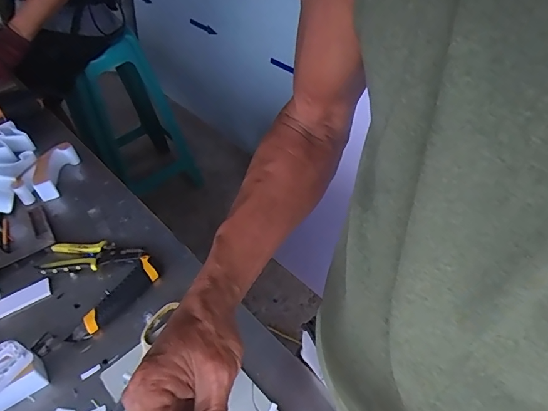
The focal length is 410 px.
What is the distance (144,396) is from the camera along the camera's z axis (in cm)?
24.5

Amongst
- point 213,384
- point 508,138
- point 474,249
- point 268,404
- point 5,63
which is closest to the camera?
point 508,138

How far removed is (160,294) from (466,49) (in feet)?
1.807

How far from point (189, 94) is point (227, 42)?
280 mm

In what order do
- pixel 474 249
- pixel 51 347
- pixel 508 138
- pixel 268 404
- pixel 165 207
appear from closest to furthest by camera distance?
pixel 508 138
pixel 474 249
pixel 268 404
pixel 51 347
pixel 165 207

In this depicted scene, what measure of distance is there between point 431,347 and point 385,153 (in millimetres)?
128

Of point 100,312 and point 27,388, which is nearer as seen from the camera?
point 27,388

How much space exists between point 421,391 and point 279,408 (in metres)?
0.273

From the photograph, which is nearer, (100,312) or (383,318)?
(383,318)

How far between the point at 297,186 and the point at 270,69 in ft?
5.183

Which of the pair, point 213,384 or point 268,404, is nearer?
point 213,384

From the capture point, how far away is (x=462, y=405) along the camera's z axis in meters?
0.260

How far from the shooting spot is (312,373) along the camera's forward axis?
527 mm

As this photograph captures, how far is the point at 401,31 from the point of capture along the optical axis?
0.230m

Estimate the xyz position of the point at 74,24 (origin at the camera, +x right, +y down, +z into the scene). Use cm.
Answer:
(-58.9, -53.5, 121.7)

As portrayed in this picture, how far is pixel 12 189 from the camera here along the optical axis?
0.745 m

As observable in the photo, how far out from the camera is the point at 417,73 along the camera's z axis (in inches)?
8.80

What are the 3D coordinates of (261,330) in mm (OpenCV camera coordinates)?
(-17, 171, 567)

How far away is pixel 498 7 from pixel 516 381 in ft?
0.682

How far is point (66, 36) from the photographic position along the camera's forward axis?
1173mm

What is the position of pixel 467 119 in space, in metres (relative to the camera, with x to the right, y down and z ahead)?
(0.091, -0.041, 0.197)

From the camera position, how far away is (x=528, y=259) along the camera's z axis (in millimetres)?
197

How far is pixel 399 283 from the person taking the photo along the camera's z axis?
25.7cm
